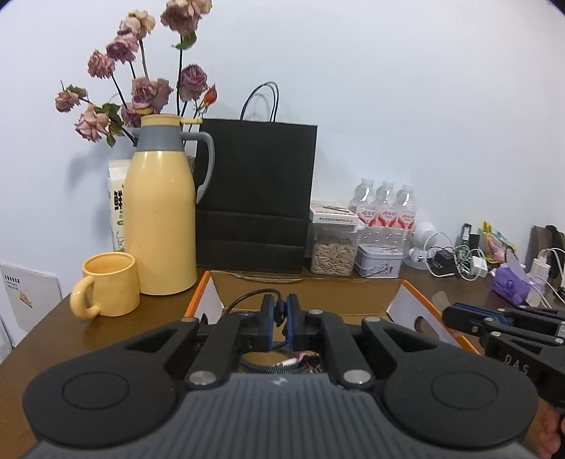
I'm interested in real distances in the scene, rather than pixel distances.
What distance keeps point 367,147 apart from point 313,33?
349mm

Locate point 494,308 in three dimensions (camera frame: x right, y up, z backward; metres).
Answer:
(0.494, -0.168, -0.444)

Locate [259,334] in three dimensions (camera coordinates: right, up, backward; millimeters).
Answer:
(-8, -37, -94)

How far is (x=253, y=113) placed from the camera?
1.970 ft

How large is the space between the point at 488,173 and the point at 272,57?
0.786m

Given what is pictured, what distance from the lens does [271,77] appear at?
1.894 feet

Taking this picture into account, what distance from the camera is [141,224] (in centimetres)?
39.1

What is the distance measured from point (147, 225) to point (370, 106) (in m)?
0.601

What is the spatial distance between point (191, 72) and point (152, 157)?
0.181 metres

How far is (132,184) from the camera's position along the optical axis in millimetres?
380

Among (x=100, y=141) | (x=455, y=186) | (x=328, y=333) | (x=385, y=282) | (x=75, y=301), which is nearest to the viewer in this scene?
(x=328, y=333)

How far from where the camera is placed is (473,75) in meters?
0.584

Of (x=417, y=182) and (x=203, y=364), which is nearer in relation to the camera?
(x=203, y=364)

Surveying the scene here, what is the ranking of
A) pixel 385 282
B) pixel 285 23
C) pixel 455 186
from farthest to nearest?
pixel 455 186 > pixel 285 23 > pixel 385 282

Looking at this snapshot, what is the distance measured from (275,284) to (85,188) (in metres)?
0.633

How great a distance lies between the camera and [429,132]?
2.097ft

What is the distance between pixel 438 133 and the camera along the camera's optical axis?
2.101 ft

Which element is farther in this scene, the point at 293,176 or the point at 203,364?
the point at 293,176

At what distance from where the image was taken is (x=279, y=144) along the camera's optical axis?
524 millimetres

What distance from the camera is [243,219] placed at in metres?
0.558

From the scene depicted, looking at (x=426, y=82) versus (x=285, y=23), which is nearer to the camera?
(x=285, y=23)

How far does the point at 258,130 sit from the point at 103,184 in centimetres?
46.5

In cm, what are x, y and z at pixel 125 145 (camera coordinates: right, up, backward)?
(-41.6, 24.3, -59.0)
